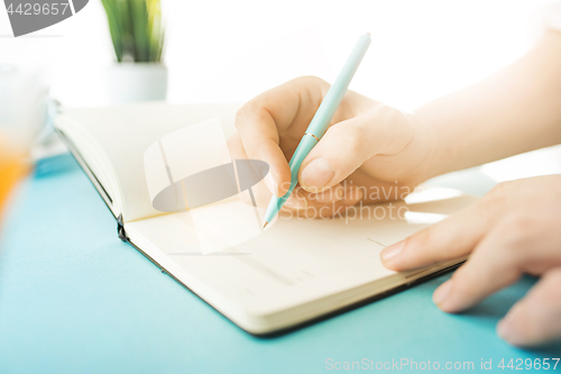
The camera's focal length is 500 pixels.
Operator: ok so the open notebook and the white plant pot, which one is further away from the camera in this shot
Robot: the white plant pot
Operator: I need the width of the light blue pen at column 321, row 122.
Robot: 1.1 cm
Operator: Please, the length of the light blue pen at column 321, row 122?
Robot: 14.0 cm
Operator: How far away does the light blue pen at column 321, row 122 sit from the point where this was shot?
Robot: 31.5 cm
